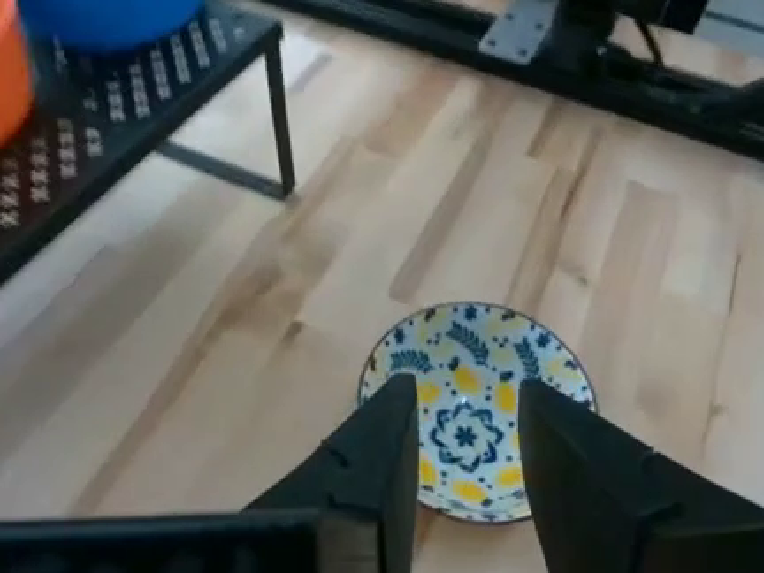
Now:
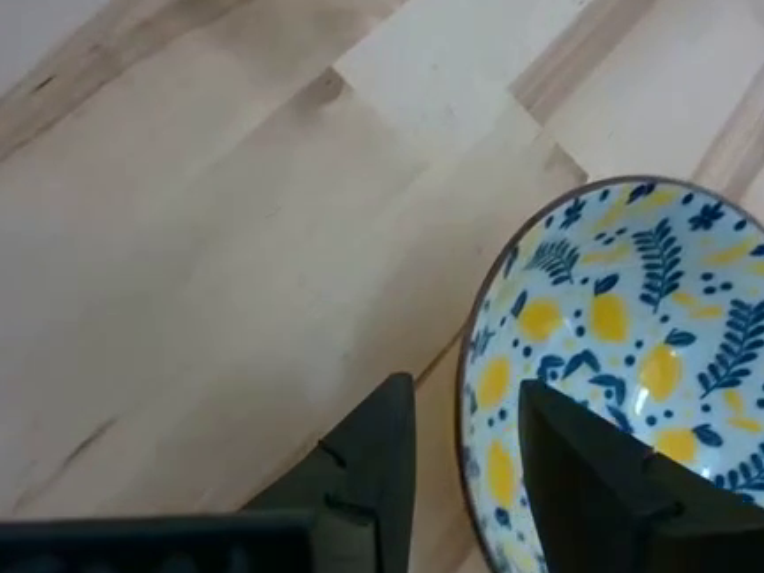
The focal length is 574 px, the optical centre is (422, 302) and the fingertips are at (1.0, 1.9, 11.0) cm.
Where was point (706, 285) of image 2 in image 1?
[498, 343]
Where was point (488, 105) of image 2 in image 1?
[377, 305]
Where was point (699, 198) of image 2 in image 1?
[460, 307]
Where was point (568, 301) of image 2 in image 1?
[439, 379]
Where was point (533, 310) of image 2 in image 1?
[420, 389]
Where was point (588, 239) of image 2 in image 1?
[423, 345]
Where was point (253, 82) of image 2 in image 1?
[260, 339]
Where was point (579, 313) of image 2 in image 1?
[448, 383]
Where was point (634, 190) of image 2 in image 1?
[425, 315]
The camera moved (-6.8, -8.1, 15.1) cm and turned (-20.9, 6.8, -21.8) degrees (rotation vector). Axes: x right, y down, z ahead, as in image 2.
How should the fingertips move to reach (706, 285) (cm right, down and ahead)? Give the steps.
In image 1: (498, 343)
Lens distortion: small
With the camera's turn undone = (498, 343) rotated by (20.9, -6.8, 21.8) degrees = (451, 148)
Shift in x = 451 - 706 = -255 px
Pixels from centre = 451 - 422 = 29 px
Depth = (focal length * move right - pixels from centre * move ahead) / shift = (574 * (-6.8) - 29 * 15.1) / (-255) = (-3903.2 - 437.9) / (-255) = -4341.1 / (-255) = 17.0 cm
Right of the camera = (x - centre x) * depth / focal length = (706 - 422) * 17.0 / 574 = 8.4 cm
Down from the camera = (y - centre y) * depth / focal length = (285 - 302) * 17.0 / 574 = -0.5 cm
Offset = (right, down, depth) - fingertips = (8.4, -0.5, 17.0) - (1.0, 1.9, 11.0) = (7.4, -2.4, 6.0) cm
Between the fingers? no
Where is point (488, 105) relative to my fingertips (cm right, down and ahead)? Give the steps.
In image 1: (377, 305)
Lens distortion: small
With the camera's turn undone = (377, 305) rotated by (20.9, -6.8, 21.8) degrees = (347, 57)
Shift in x = 347 - 488 = -141 px
Pixels from centre = 347 - 422 = -75 px
Depth = (focal length * move right - pixels from centre * move ahead) / shift = (574 * (-6.8) - (-75) * 15.1) / (-141) = (-3903.2 - (-1132.5)) / (-141) = -2770.7 / (-141) = 19.7 cm
Right of the camera = (x - centre x) * depth / focal length = (488 - 422) * 19.7 / 574 = 2.3 cm
Down from the camera = (y - centre y) * depth / focal length = (105 - 302) * 19.7 / 574 = -6.8 cm
Offset = (right, down, depth) - fingertips = (2.3, -6.8, 19.7) - (1.0, 1.9, 11.0) = (1.3, -8.7, 8.7) cm
Between the fingers? no
